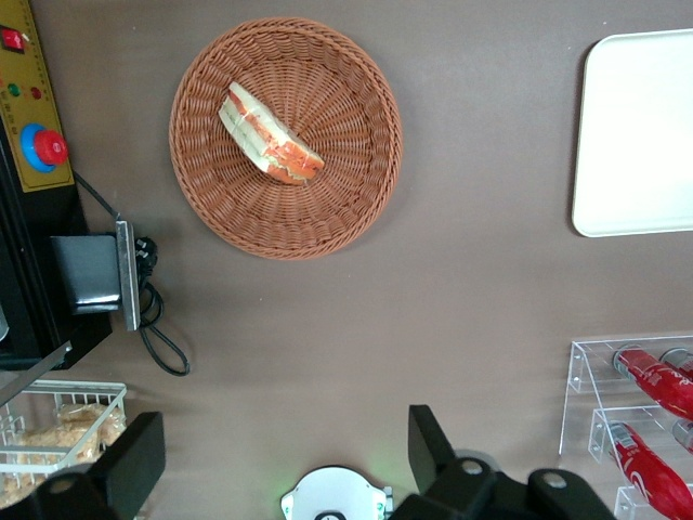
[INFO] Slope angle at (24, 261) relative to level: 79 degrees
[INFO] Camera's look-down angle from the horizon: 74 degrees
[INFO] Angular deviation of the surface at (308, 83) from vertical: 82 degrees
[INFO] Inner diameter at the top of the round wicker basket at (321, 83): 27 centimeters
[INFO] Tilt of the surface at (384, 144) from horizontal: 53 degrees
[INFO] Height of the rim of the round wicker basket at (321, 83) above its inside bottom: 5 centimeters
